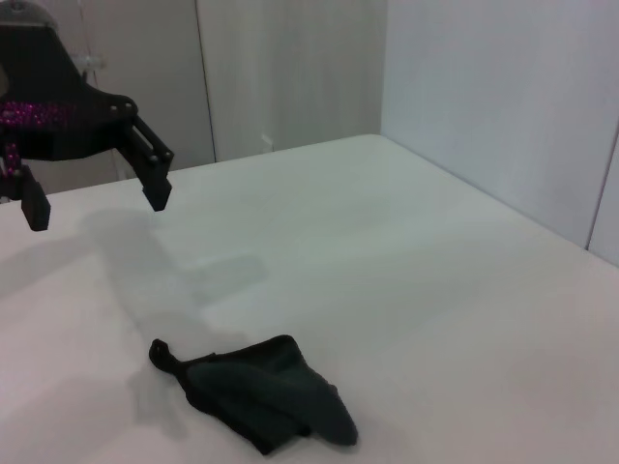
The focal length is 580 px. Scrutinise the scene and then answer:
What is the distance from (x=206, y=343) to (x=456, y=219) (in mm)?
320

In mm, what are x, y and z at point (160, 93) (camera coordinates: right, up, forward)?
(-508, 460, 1924)

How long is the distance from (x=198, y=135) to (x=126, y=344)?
167.8cm

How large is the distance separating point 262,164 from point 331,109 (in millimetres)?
574

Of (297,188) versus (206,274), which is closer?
(206,274)

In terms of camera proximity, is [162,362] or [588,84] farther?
[588,84]

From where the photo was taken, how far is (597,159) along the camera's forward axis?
55.8cm

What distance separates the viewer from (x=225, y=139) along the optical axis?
2.027 m

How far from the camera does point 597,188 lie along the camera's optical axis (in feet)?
1.858

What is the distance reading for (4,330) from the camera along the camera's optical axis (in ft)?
1.616

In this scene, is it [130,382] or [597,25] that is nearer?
[130,382]

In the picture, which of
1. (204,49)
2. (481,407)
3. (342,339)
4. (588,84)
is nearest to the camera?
(481,407)

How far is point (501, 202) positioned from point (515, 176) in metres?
0.041

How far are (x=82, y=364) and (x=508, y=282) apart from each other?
375mm

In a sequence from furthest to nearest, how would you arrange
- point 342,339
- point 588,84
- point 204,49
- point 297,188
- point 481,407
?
point 204,49
point 297,188
point 588,84
point 342,339
point 481,407

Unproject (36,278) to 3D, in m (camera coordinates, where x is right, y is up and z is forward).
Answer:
(-0.263, -0.042, 0.558)

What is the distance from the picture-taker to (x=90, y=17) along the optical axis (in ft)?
5.579

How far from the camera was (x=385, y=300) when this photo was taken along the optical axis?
0.526m

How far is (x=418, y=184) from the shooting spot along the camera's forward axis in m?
0.731

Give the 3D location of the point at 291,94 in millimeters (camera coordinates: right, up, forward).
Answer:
(-61, 351, 1472)

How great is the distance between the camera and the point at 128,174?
6.579ft

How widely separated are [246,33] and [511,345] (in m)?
1.362

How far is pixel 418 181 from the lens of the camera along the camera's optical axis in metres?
0.739
